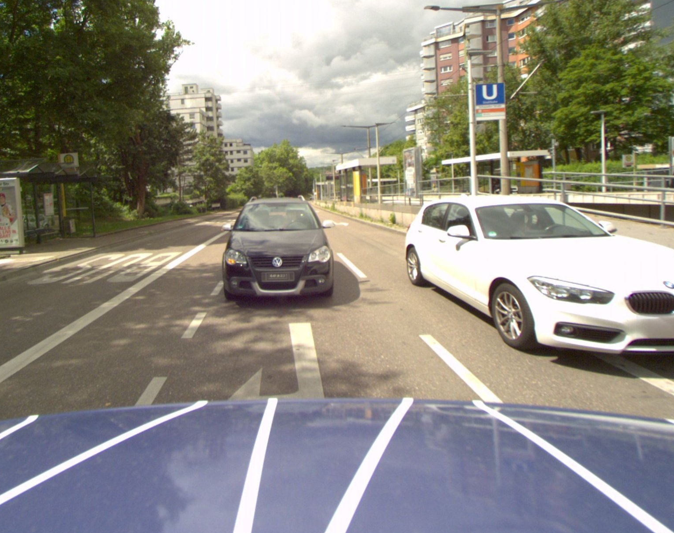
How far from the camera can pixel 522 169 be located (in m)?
27.7

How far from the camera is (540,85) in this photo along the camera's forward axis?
149ft

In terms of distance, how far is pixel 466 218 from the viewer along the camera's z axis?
5342mm

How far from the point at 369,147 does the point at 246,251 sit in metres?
44.5

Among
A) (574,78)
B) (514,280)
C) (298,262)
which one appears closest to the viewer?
(514,280)

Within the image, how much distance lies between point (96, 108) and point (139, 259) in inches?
275

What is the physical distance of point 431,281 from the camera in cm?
606

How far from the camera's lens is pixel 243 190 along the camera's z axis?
69.1 meters

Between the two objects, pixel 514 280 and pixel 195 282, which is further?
pixel 195 282

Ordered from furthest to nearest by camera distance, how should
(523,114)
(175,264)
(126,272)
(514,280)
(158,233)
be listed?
(523,114), (158,233), (175,264), (126,272), (514,280)

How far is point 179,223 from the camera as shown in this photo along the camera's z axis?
23781mm

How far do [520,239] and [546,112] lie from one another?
179ft

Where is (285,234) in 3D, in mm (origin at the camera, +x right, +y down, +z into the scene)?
(-970, -577, 7115)

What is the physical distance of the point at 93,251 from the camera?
11.2 m

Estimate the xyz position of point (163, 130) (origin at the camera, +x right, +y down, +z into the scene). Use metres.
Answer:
(-13.87, -10.64, 28.78)

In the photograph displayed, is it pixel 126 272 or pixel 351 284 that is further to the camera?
pixel 126 272

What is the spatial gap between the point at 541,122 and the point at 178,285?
48.0 metres

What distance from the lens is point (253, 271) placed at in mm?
5350

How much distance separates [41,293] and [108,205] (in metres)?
23.5

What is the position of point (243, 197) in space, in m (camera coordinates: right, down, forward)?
(-15.80, -11.40, 63.88)

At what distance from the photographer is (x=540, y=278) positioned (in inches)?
154

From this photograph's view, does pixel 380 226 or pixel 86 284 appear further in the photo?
pixel 380 226

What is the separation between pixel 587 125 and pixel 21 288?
48469mm
